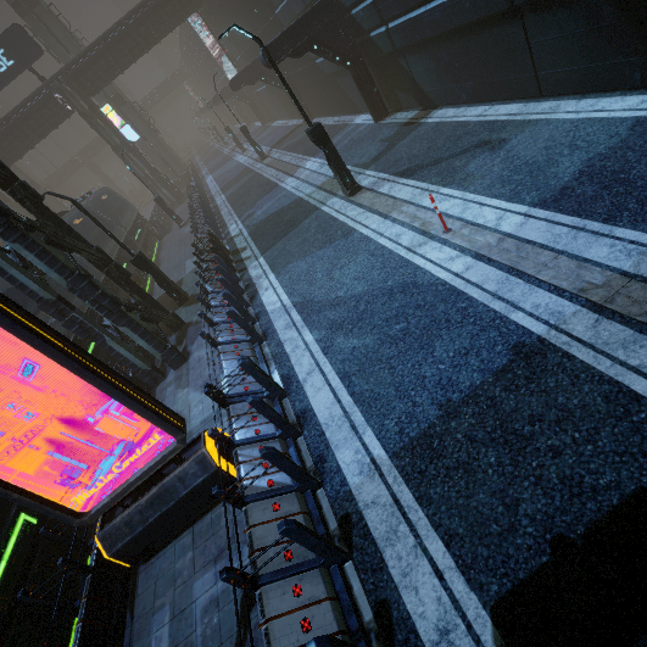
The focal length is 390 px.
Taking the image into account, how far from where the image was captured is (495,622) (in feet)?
11.8

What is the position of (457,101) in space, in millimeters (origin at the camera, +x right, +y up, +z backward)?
(4698, 7703, -13617)

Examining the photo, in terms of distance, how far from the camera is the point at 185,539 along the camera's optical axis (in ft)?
22.5

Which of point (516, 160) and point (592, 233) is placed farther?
point (516, 160)

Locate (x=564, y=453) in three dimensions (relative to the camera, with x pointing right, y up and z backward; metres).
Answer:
(2.73, -1.48, -4.22)

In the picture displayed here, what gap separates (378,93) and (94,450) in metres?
17.3

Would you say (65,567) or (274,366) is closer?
(65,567)

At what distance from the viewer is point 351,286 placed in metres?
9.46

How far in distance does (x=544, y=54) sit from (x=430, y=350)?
27.8ft

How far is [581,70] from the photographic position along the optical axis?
29.3 ft

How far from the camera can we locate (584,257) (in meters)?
5.98

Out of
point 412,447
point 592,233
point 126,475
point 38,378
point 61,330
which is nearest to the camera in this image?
point 412,447

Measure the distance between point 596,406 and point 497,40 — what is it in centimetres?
1058

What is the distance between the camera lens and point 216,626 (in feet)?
17.5

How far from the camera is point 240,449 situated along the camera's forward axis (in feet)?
21.3

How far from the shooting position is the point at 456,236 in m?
8.30

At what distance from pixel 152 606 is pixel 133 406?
3.30 meters

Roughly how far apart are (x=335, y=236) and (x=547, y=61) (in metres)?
6.87

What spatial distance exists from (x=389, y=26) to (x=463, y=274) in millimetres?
11431

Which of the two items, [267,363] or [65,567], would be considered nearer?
[65,567]

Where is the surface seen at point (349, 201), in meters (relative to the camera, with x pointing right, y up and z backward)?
(0.91, 4.17, -13.52)

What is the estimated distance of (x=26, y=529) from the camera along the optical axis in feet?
24.3

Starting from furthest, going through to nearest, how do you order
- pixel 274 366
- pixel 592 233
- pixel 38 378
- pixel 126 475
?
pixel 38 378
pixel 274 366
pixel 126 475
pixel 592 233
